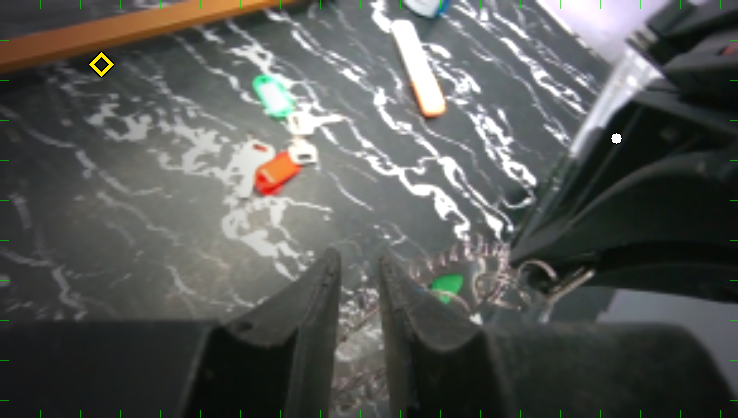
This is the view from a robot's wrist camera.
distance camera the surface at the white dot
14 centimeters
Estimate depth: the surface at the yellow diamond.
31 centimeters
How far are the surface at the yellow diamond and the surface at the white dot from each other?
37 centimeters
